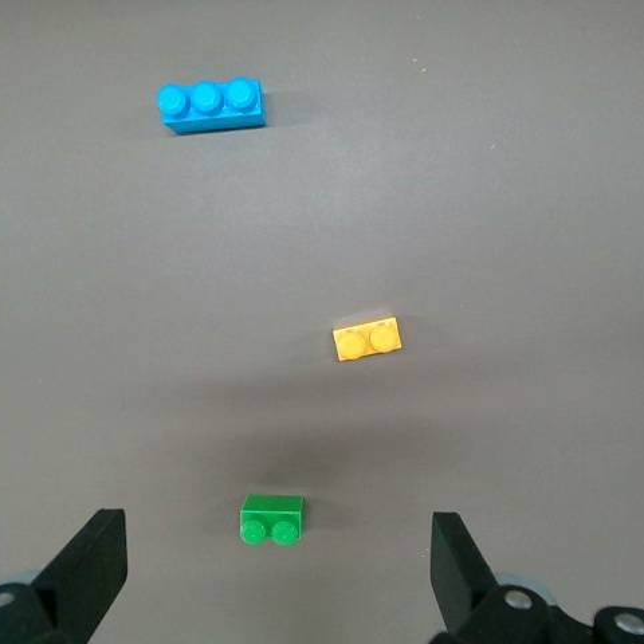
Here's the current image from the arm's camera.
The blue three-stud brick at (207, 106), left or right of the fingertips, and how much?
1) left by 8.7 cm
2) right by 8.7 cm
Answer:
1)
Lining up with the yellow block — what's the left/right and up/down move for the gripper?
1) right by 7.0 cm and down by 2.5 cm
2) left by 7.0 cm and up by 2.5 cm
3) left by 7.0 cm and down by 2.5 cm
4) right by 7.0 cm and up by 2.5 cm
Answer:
4)
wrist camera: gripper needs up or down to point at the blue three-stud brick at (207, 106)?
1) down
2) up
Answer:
2)
